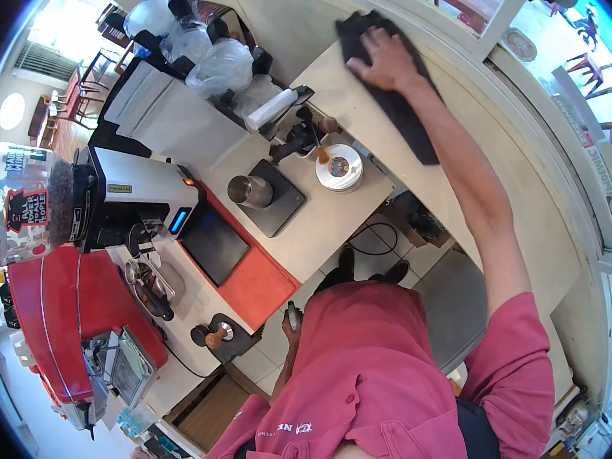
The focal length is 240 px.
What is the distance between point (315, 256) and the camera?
0.546 meters

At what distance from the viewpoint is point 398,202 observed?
1.107 metres

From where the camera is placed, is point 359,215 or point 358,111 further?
point 359,215

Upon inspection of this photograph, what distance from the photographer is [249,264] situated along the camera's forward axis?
1.889ft

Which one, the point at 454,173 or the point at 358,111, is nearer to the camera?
the point at 454,173

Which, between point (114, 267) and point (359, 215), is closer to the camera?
point (359, 215)

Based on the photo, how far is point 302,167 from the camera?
536 mm

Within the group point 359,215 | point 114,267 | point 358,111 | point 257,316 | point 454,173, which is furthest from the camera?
point 114,267

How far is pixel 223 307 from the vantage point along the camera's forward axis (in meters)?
0.612

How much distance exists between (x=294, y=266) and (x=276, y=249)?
0.058 m

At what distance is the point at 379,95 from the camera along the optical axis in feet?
1.166

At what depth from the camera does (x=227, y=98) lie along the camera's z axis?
15.87 inches

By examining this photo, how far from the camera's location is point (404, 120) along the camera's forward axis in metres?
0.350

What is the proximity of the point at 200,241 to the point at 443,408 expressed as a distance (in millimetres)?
630

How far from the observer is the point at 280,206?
0.550 meters

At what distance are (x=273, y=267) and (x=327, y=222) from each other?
0.168 metres

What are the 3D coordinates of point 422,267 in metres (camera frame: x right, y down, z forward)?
(0.722, 0.236, 1.327)

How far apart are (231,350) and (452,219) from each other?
2.222ft

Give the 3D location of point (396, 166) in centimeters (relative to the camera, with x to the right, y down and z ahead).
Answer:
(15.9, -11.3, 38.8)

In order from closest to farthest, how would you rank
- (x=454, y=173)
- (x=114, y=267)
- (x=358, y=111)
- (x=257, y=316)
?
(x=454, y=173) < (x=358, y=111) < (x=257, y=316) < (x=114, y=267)

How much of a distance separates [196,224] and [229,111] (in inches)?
12.50

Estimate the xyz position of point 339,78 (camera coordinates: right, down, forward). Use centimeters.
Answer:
(6.1, -29.5, 39.0)

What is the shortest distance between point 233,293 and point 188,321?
0.231 m
